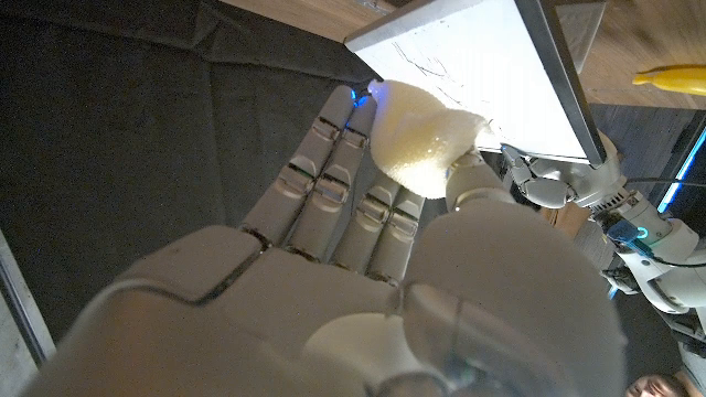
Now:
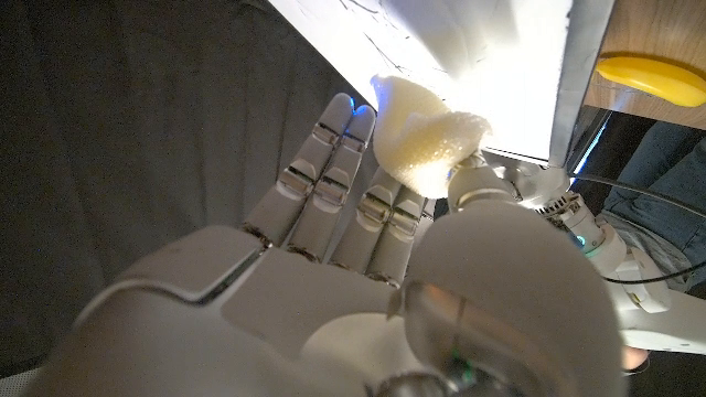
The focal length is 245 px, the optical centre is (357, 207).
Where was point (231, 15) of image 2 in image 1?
[322, 88]
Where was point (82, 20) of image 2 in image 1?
[239, 110]
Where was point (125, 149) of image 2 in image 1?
[253, 189]
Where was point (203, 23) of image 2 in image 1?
[305, 97]
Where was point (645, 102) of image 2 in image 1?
out of view
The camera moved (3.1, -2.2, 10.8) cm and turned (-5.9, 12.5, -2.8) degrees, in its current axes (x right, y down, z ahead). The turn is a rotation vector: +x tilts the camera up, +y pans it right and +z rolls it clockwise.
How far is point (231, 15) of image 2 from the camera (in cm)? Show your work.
In image 1: (322, 88)
Lens distortion: small, but non-square pixels can throw off triangulation
Depth by eye ~ 46.0 cm
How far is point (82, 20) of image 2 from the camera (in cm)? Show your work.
In image 1: (239, 110)
Lens distortion: small, but non-square pixels can throw off triangulation
Depth by eye ~ 36.2 cm
